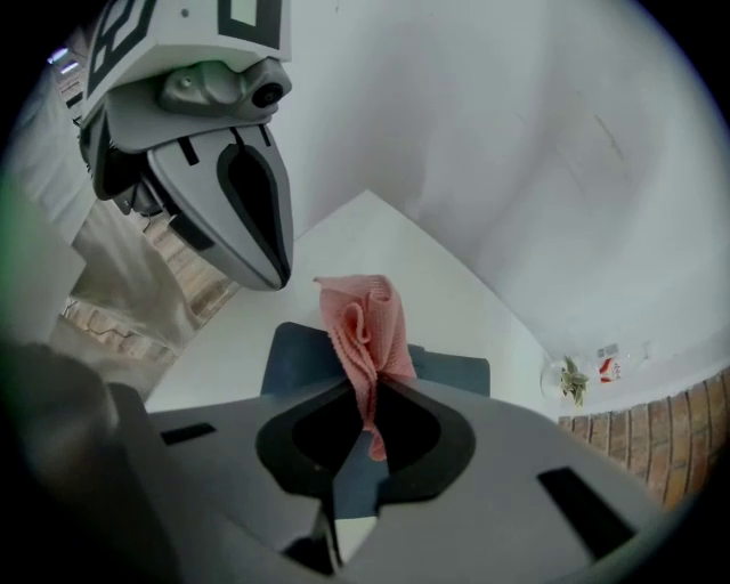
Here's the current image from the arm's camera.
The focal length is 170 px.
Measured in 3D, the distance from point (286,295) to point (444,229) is 31.3cm.
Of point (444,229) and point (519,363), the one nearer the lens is point (519,363).
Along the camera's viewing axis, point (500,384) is 17.9cm out.
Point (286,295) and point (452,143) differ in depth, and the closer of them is point (286,295).
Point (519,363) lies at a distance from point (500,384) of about 7.3cm.
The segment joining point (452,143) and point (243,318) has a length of 35.1cm.
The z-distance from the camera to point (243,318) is 11.6cm.
